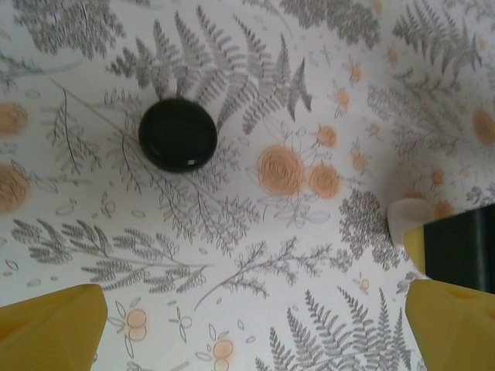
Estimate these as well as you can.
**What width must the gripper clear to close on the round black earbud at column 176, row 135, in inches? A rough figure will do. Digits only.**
2

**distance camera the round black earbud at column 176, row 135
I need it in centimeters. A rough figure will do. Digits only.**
18

